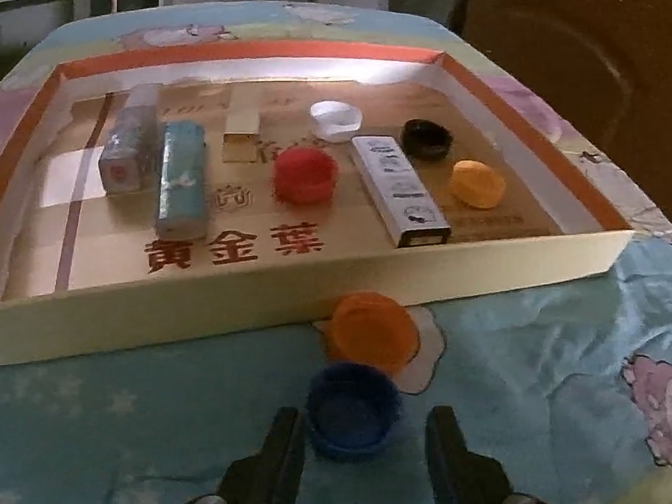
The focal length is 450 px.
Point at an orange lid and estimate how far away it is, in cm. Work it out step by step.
Pixel: (371, 328)
Opposite edges: (330, 320), (419, 344)
Size in pixels = sqrt((419 - 330)^2 + (344 - 320)^2) = 92 px
Physical size: about 3.2 cm
Depth = focal length * physical size / size in pixels = 450 * 3.2 / 92 = 15.7 cm
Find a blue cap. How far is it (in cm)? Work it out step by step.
Pixel: (355, 405)
Opposite edges: (354, 363), (354, 460)
Size in pixels = 460 - 363 = 97 px
Physical size: about 3.1 cm
Depth = focal length * physical size / size in pixels = 450 * 3.1 / 97 = 14.4 cm
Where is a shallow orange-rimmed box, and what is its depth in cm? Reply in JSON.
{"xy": [56, 268], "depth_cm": 15.7}
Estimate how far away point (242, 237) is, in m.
0.187
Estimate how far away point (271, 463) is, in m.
0.090
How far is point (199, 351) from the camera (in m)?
0.148
